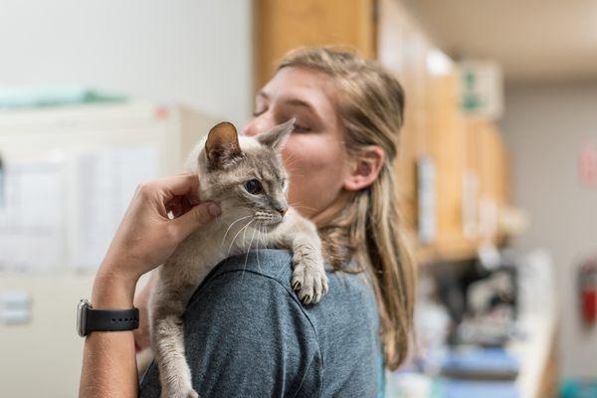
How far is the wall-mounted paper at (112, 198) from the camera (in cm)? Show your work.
Endpoints: (99, 150), (94, 269)
Real size ≈ 26.7 cm
Size in the image = √((99 − 94)² + (269 − 150)²) = 119 px
Focal length ≈ 660 px
Distance = focal length × real size ÷ size in the image = 660 × 26.7 ÷ 119 = 148.1 cm
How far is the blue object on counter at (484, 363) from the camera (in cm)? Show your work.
Endpoints: (441, 364), (519, 368)
Real size ≈ 34.9 cm
Size in the image = √((519 − 441)² + (368 − 364)²) = 78 px
Distance = focal length × real size ÷ size in the image = 660 × 34.9 ÷ 78 = 295.3 cm
